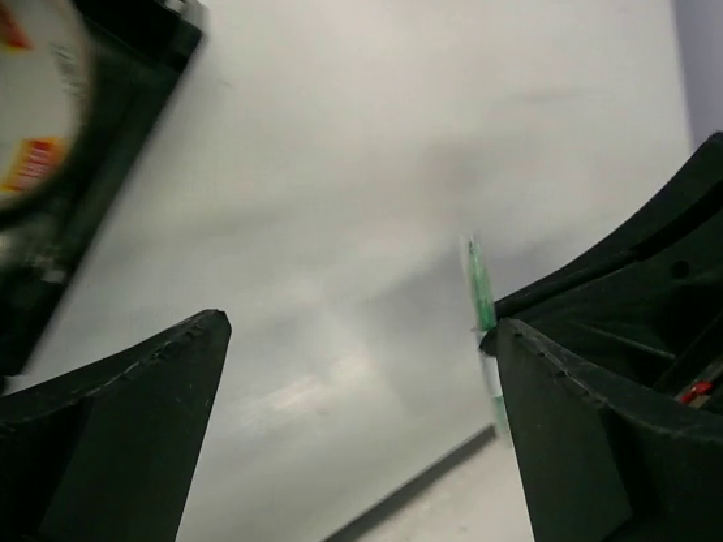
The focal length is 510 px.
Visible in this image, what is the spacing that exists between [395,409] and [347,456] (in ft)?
0.15

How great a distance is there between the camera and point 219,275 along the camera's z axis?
0.28 metres

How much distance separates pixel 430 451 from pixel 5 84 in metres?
0.33

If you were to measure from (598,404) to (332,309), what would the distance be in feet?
0.82

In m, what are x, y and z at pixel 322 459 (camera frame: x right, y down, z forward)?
(-0.024, 0.117, 0.319)

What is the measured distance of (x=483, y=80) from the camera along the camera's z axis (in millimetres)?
408

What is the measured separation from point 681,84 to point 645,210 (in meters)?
0.55

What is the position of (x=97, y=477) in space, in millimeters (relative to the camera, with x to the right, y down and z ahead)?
(-44, 34, 86)

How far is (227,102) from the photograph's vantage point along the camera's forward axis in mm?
286

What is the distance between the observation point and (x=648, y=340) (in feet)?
0.69

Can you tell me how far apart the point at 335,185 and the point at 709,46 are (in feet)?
1.94

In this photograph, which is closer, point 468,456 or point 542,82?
point 468,456

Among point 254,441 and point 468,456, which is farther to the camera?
point 468,456

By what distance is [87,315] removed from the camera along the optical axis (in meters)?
0.24

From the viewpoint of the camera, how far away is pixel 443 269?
38.0 centimetres

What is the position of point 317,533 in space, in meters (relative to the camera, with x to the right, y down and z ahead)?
(-0.027, 0.163, 0.317)

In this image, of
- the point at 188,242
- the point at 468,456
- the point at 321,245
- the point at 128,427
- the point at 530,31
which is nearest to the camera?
the point at 128,427

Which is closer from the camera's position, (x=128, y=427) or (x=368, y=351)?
(x=128, y=427)

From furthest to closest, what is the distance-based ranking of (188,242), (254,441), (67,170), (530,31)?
(530,31) → (254,441) → (188,242) → (67,170)

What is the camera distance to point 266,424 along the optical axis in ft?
0.97

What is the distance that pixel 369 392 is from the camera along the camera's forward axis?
34.0 centimetres

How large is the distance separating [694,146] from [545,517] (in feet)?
2.42

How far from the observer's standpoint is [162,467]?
0.11 meters
